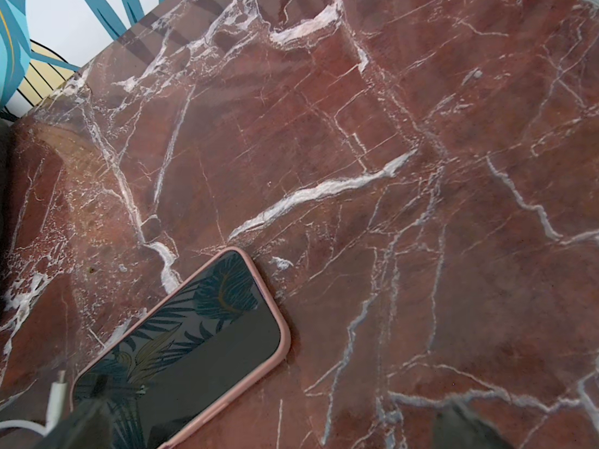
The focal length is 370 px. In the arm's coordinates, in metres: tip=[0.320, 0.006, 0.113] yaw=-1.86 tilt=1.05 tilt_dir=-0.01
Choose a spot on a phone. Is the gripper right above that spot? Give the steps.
Phone: at (186, 358)
Going straight down, the gripper lands at: (362, 429)
Error right in the picture ~ -0.099 m
Error up in the picture ~ 0.034 m
Picture right, in the arm's axes = (cos(yaw), sin(yaw)) = (cos(-1.86), sin(-1.86)) = (-0.285, -0.958)
Picture up, in the arm's axes = (-sin(yaw), cos(yaw)) = (0.958, -0.285)
Move = error right * picture right + error up * picture up = -0.099 * (-0.285, -0.958) + 0.034 * (0.958, -0.285) = (0.061, 0.085) m
Target = tip + move = (0.320, 0.006) + (0.061, 0.085) = (0.381, 0.091) m
Length of the move = sqrt(0.061**2 + 0.085**2) = 0.105 m
Lined up (within 0.02 m)? 0.105 >= 0.02, so no
